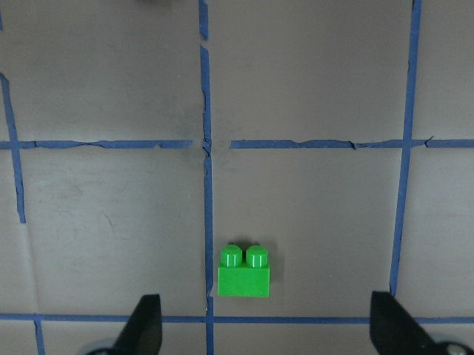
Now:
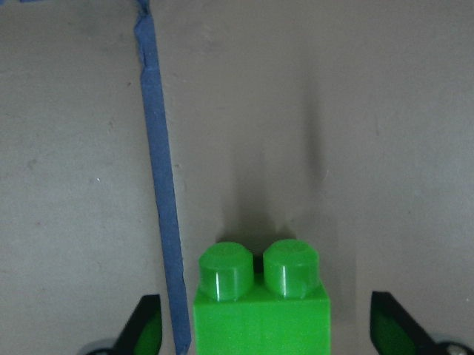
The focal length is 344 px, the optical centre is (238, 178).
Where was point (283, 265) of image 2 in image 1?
[253, 255]
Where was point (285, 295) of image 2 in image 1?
[253, 266]
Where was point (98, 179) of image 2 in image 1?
[182, 215]
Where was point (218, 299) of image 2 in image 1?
[228, 266]
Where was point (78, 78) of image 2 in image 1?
[179, 177]
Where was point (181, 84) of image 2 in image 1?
[219, 182]
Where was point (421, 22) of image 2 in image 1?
[312, 168]
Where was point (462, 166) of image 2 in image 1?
[328, 221]
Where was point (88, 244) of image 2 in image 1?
[174, 241]
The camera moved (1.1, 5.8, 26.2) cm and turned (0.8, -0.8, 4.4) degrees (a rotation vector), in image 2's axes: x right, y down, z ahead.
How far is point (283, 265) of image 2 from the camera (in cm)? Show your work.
Match in image 1: (253, 255)
Lens distortion: small
Corrected for the turn = (253, 255) rotated by (-0.8, 0.8, -4.4) degrees = (264, 259)
Disparity in x = 264 - 283 = -19 px
Pixels from centre = 264 - 238 = 26 px
Depth = (focal length * move right - pixels from centre * move ahead) / disparity = (344 * 1.1 - 26 * 26.2) / (-19) = (378.4 - 681.2) / (-19) = -302.8 / (-19) = 15.9 cm
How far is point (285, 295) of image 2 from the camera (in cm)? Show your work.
Match in image 1: (253, 266)
Lens distortion: small
Corrected for the turn = (253, 266) rotated by (-0.8, 0.8, -4.4) degrees = (265, 270)
Disparity in y = 270 - 295 = -25 px
Pixels from centre = 270 - 178 = 92 px
Depth = (focal length * move down - pixels from centre * move ahead) / disparity = (344 * 5.8 - 92 * 26.2) / (-25) = (1995.2 - 2410.4) / (-25) = -415.2 / (-25) = 16.6 cm
